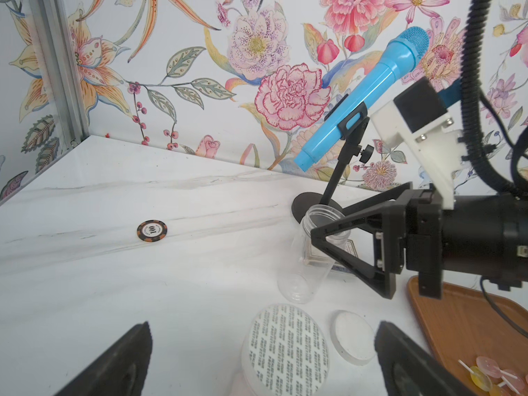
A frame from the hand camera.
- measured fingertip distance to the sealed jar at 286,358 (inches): 2.4
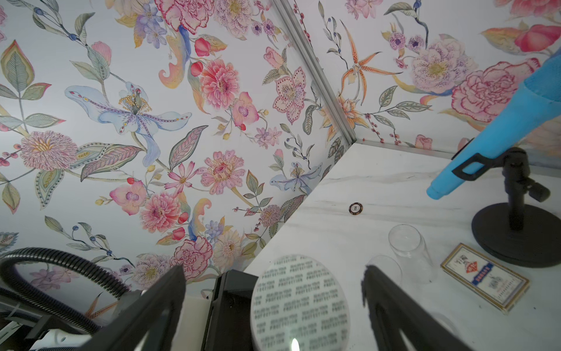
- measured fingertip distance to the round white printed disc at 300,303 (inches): 1.1
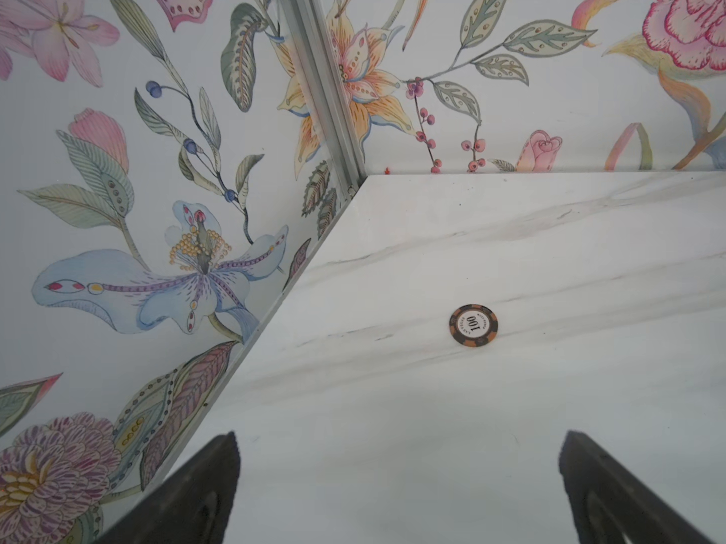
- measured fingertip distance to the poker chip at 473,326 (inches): 7.7
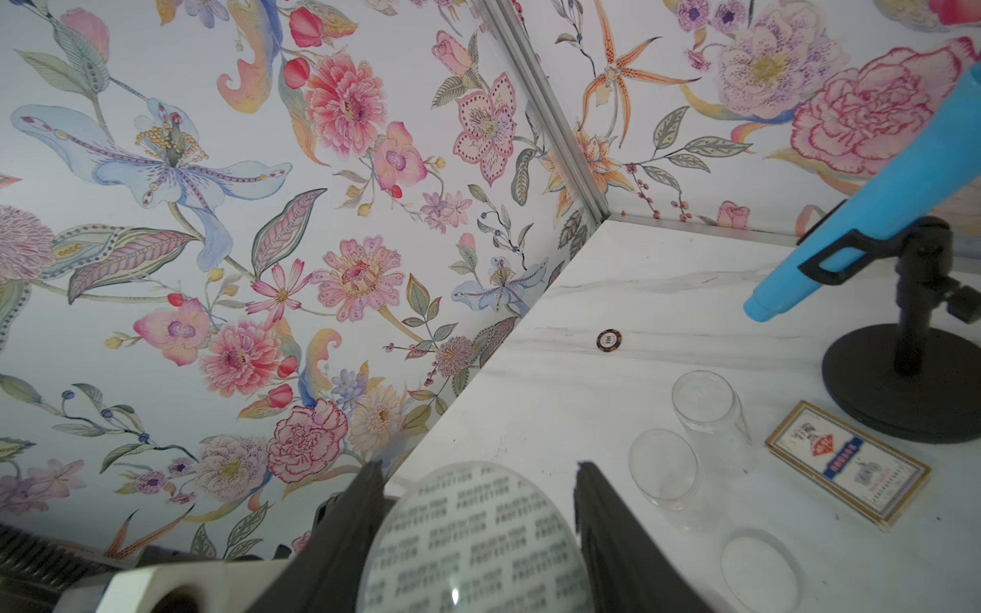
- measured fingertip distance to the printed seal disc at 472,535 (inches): 0.7
